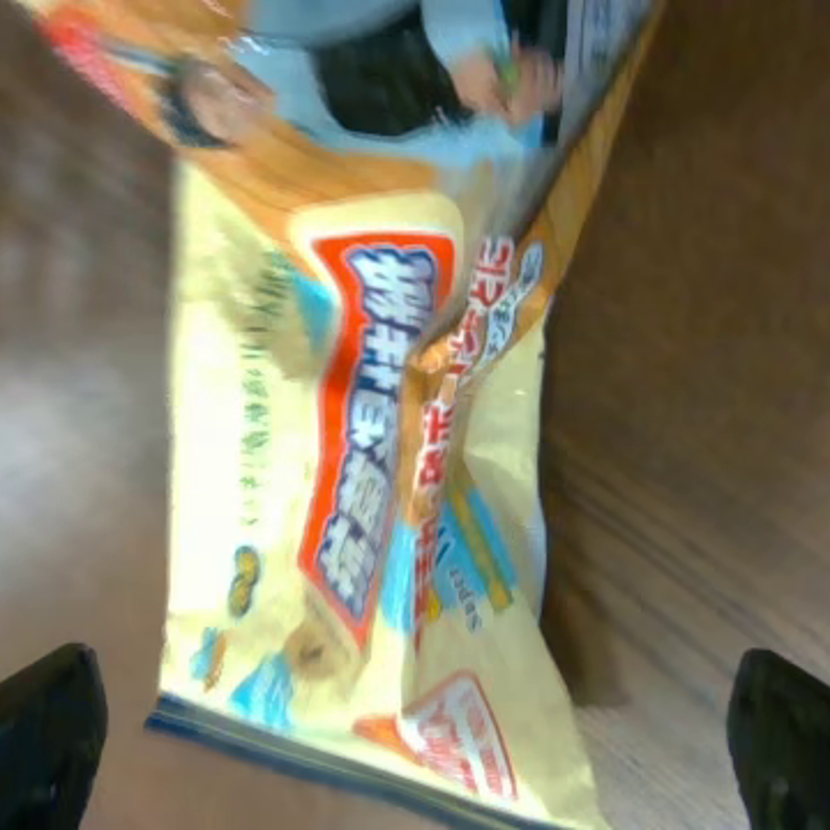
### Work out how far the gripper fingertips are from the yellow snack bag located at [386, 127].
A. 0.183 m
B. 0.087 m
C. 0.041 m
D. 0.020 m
B

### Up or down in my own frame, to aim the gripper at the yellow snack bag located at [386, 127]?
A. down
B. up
B

